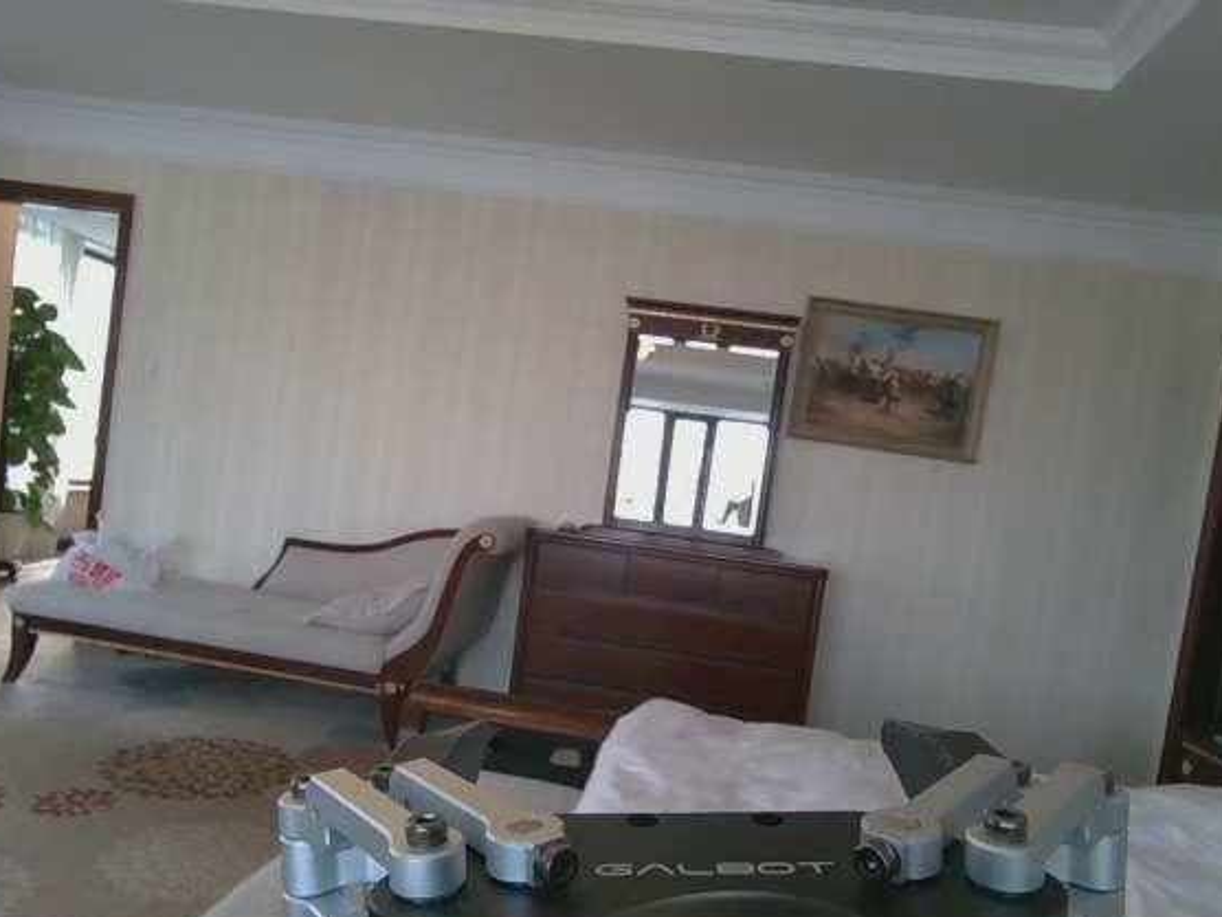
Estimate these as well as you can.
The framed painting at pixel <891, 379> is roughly 79 centimetres across.
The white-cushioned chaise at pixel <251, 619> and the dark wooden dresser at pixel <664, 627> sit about 151 centimetres from each other.
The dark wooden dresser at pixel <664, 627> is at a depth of 324 centimetres.
